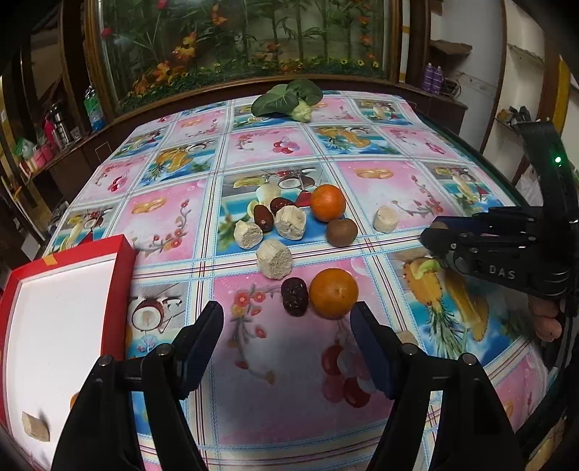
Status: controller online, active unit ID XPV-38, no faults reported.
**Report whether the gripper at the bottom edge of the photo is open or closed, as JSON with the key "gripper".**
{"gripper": "open"}

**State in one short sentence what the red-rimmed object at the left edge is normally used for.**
It is normally used for holding or carrying things.

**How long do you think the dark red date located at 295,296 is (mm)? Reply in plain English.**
That's around 27 millimetres.

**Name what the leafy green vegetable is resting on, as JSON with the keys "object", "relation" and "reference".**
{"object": "leafy green vegetable", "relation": "on", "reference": "table"}

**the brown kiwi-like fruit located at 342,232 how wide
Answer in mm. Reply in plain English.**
Roughly 26 millimetres.

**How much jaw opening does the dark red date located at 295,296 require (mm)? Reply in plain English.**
Probably around 17 millimetres.

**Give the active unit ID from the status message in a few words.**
Unit ID XPV-38

